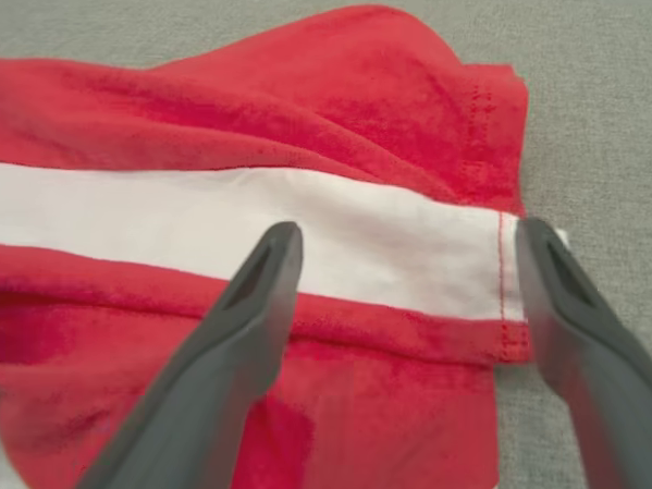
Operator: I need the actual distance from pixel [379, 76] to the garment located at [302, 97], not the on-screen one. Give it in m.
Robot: 0.028m
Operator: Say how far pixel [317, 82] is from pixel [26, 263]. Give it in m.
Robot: Best guess: 0.108m.
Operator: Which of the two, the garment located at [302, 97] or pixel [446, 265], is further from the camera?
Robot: The garment located at [302, 97] is deeper.
